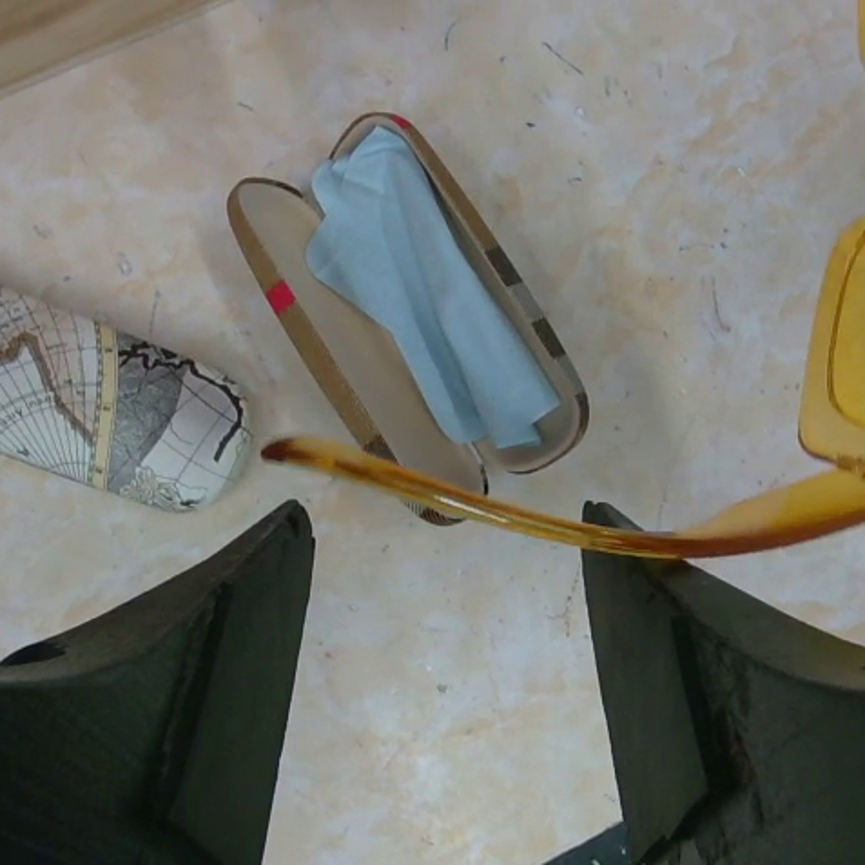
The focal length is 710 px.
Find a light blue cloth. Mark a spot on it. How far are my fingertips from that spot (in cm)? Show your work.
Where the fingertips would meet: at (447, 522), depth ≈ 14.9 cm
Light blue cloth: at (383, 247), depth ≈ 30.8 cm
Ahead = object depth − fingertip depth = 30.8 − 14.9 = 15.9 cm
Right of the fingertips ≈ -2.7 cm
Down from the fingertips ≈ -9.9 cm
Distance = √(ahead² + right² + down²) = √(15.9² + (-2.7)² + (-9.9)²) = 18.9 cm
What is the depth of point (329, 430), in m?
0.310
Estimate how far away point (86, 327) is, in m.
0.273
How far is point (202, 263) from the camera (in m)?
0.312
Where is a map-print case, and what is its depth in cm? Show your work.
Pixel: (28, 379)
Opposite edges: (19, 459), (74, 315)
Span in pixels = √((74 − 19)² + (459 − 315)²) = 154 px
Actual span ≈ 5.8 cm
Distance from the camera = focal length × actual span / span in pixels = 710 × 5.8 / 154 = 26.7 cm
